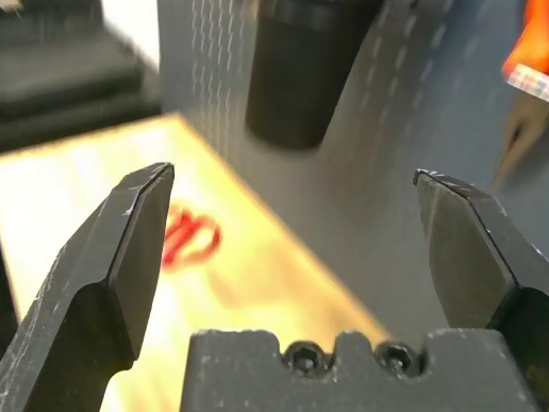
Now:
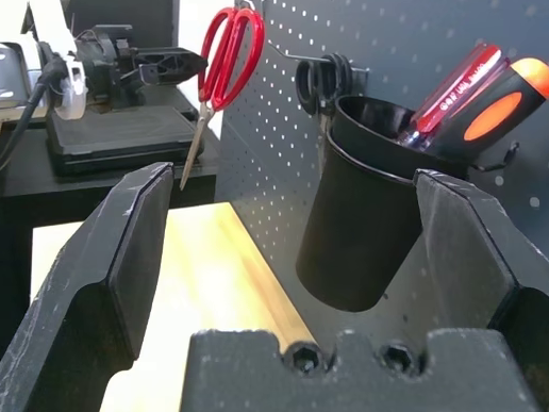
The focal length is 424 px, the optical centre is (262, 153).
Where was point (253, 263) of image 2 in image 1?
[209, 166]
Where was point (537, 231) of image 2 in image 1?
[441, 60]
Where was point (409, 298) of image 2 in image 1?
[348, 153]
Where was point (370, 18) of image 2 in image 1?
out of view
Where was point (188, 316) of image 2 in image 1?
hidden
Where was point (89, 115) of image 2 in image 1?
[16, 57]
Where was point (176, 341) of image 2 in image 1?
hidden
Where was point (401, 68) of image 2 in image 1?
out of view
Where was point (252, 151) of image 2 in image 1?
[192, 60]
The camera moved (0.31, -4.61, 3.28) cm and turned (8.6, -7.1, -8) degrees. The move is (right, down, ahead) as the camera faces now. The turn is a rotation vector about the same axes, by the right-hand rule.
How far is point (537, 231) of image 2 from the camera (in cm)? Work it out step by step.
Match in image 1: (441, 60)
Lens distortion: small
With the camera's turn undone = (441, 60) rotated by (-8.6, 7.1, 8) degrees = (510, 152)
Parallax in y = 152 - 231 = -79 px
Pixels from centre = 152 - 153 = -1 px
Depth = (focal length * move down - pixels from centre * move ahead) / parallax = (424 * (-4.61) - (-1) * 3.28) / (-79) = (-1954.64 - (-3.28)) / (-79) = -1951.36 / (-79) = 24.7 cm
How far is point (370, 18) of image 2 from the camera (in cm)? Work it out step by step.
Match in image 1: out of view, so can't triangulate
Estimated depth ≈ 35.4 cm
